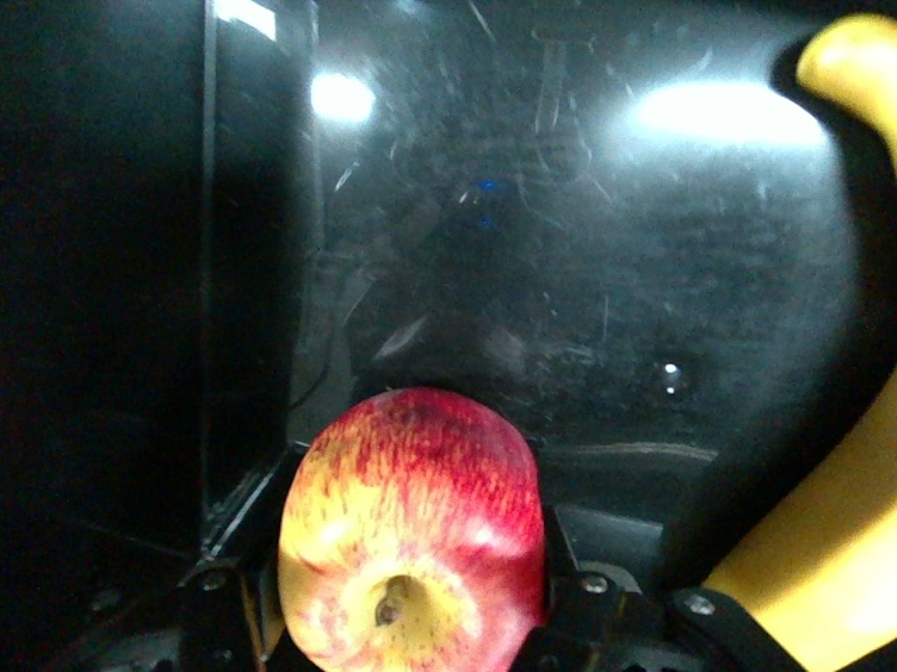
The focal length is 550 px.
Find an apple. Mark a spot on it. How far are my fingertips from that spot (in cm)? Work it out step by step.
Where the fingertips would meet: pixel (418, 547), depth ≈ 16.4 cm
Apple: pixel (412, 559), depth ≈ 12.1 cm
Forward = object depth − fingertip depth = 12.1 − 16.4 = -4.3 cm
Right of the fingertips ≈ 0.1 cm
Down from the fingertips ≈ -1.4 cm
Straight-line distance = √(forward² + right² + down²) = √((-4.3)² + 0.1² + (-1.4)²) = 4.5 cm
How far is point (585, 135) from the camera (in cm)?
14.8
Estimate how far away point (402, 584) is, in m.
0.129
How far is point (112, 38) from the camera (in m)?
0.122
